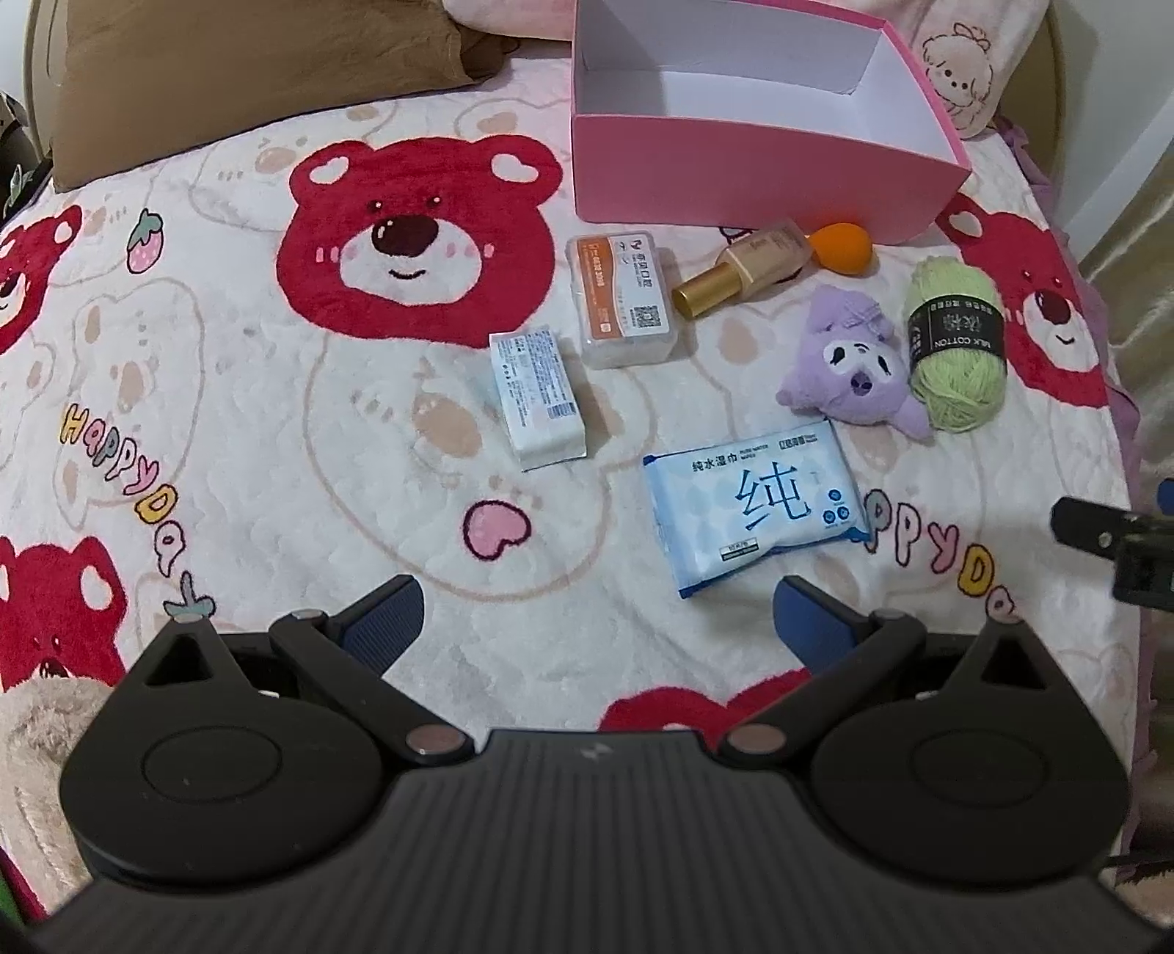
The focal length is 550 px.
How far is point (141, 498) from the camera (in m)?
0.278
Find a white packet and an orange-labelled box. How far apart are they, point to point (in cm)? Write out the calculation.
White packet: pixel (540, 397), depth ≈ 26.9 cm
Orange-labelled box: pixel (624, 301), depth ≈ 27.4 cm
Difference across the image ≈ 6.5 cm
Depth difference = 27.4 − 26.9 = 0.5 cm
Straight-line distance = √(difference across the image² + depth difference²) = √(6.5² + 0.5²) = 6.5 cm
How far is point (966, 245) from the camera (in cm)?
33.5
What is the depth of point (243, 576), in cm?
27.7
